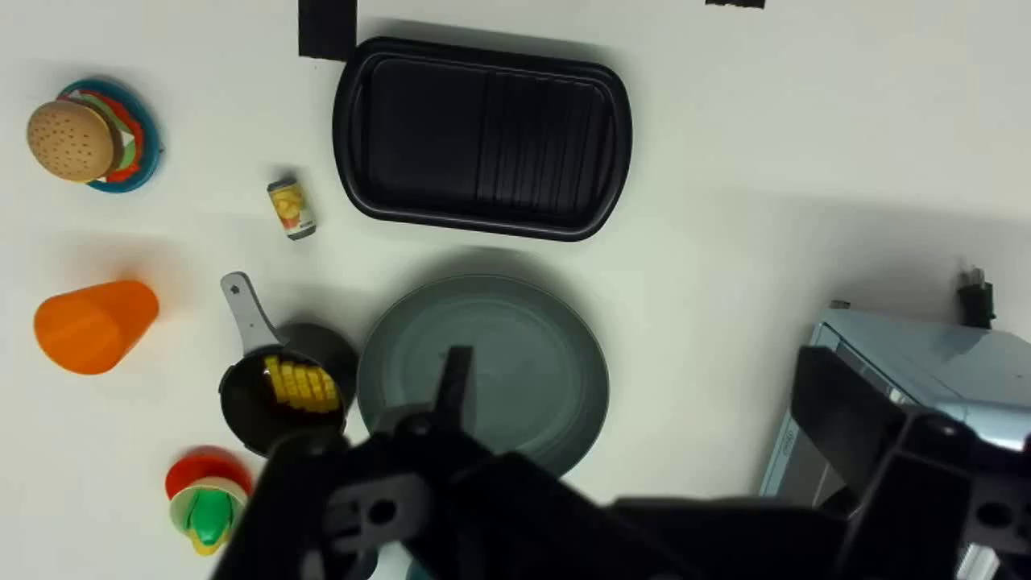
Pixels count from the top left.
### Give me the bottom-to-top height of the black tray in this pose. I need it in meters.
approximately 0.024 m

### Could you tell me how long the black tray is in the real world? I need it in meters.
approximately 0.257 m

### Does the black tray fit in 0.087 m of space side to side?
no

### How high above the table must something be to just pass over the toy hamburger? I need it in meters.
approximately 0.066 m

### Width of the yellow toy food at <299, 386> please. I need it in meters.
approximately 0.064 m

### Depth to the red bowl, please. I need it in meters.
approximately 0.652 m

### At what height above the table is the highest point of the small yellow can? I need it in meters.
approximately 0.027 m

